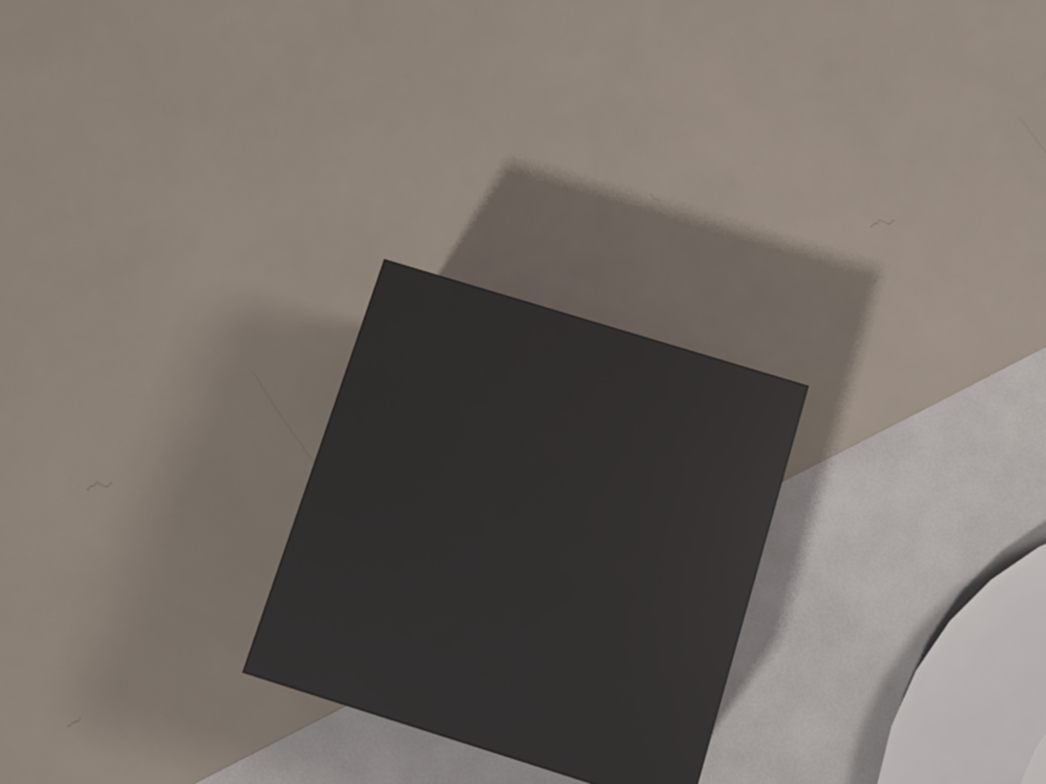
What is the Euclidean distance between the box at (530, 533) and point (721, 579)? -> Approx. 5.8 centimetres
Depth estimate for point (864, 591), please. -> Approx. 54.8 centimetres
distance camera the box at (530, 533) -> Approx. 46.5 centimetres
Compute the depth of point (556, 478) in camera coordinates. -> Approx. 46.9 centimetres
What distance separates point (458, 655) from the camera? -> Approx. 45.8 centimetres
